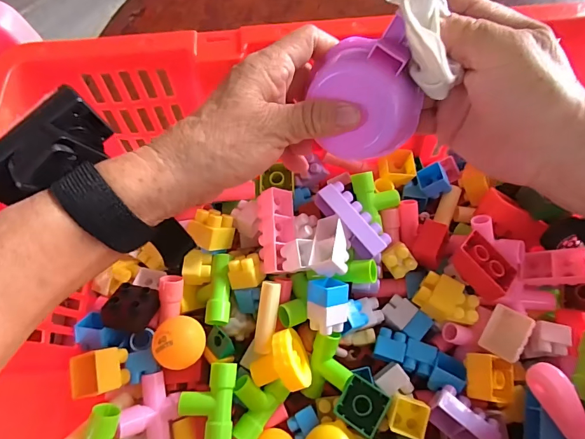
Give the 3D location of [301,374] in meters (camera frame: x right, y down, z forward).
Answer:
(0.007, 0.115, 0.287)

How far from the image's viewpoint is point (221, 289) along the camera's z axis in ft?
1.04

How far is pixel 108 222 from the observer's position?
18.4 cm

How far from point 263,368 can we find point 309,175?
179mm

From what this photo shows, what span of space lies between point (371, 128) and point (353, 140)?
0.043ft

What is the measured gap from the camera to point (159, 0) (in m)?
0.53

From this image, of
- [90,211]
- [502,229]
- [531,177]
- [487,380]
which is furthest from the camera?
[502,229]

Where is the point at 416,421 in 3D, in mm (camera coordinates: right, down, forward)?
(93, 150, 288)

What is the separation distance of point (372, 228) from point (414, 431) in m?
0.15

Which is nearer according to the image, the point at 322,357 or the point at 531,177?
the point at 531,177

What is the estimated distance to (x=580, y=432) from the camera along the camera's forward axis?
24.2cm

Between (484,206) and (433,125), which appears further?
(484,206)

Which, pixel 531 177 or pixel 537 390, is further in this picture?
pixel 537 390

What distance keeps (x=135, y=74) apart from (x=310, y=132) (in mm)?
161

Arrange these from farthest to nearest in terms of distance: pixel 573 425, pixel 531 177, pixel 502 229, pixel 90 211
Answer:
pixel 502 229 → pixel 573 425 → pixel 531 177 → pixel 90 211

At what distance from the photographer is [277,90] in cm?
21.7

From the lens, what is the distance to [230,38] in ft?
0.93

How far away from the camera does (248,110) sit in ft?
0.66

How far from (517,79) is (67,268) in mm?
234

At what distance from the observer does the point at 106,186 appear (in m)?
0.18

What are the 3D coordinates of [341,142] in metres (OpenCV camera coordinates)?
(0.030, -0.047, 0.237)

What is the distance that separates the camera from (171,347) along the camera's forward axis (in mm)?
282

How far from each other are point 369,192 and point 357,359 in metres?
0.14
